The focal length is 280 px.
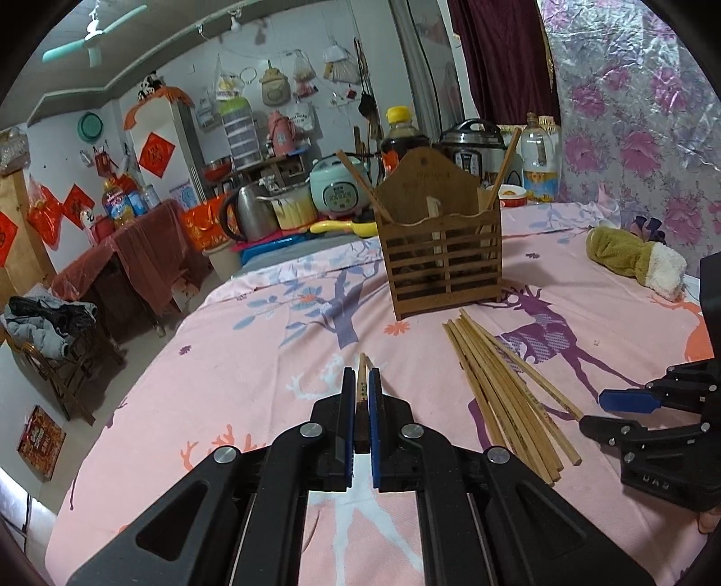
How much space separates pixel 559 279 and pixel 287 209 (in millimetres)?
876

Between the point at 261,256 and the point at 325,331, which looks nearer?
the point at 325,331

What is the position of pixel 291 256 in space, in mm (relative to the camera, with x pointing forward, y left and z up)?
(734, 194, 139)

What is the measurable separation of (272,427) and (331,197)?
80.3 cm

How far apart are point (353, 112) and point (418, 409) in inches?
96.46

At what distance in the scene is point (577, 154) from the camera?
0.499 meters

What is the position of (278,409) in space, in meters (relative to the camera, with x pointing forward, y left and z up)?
(0.243, 0.080, -0.098)

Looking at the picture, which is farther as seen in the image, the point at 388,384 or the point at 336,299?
the point at 336,299

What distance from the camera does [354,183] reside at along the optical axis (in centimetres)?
85.7

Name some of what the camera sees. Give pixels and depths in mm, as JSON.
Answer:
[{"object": "slatted wooden utensil holder", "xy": [444, 266], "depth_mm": 308}, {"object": "holder stand rice cookers", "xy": [473, 144], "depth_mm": 779}, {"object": "kettle", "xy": [248, 212], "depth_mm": 926}]

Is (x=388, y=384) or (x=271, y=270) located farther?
(x=271, y=270)

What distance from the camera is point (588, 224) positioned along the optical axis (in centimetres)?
47.0

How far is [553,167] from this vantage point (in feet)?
1.937

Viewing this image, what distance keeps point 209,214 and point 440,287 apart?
1930mm

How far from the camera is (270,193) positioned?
2.979 ft

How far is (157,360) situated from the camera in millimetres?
372

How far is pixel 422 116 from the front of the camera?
1.842 m

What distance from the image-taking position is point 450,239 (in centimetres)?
29.3
